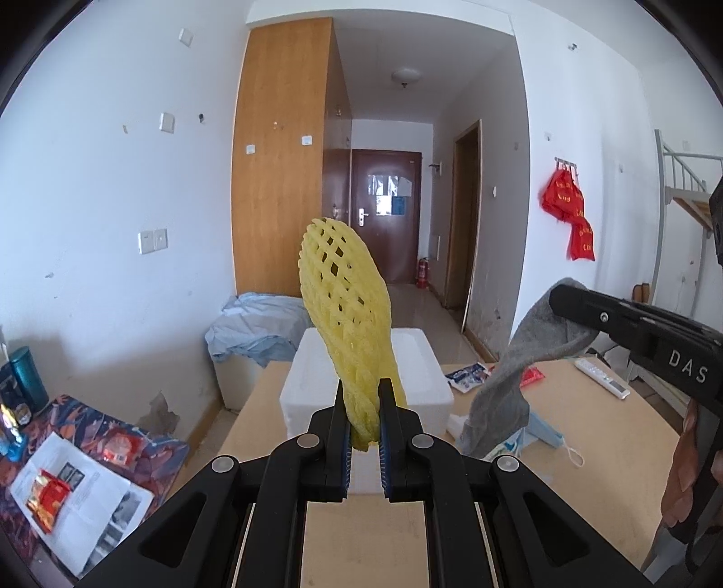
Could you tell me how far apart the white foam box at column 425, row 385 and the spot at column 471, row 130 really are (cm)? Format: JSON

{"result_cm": 274.2}

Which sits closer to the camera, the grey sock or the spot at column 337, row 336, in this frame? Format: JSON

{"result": "spot at column 337, row 336"}

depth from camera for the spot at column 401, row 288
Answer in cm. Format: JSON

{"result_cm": 400.5}

